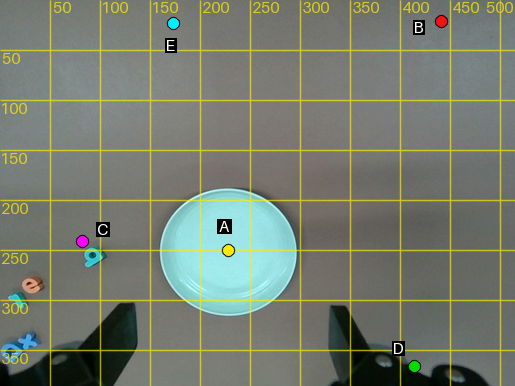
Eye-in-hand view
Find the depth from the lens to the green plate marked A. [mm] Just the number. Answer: 498
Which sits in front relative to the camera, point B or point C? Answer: point B
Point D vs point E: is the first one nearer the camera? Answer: no
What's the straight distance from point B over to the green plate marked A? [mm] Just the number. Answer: 432
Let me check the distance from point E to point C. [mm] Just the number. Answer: 342
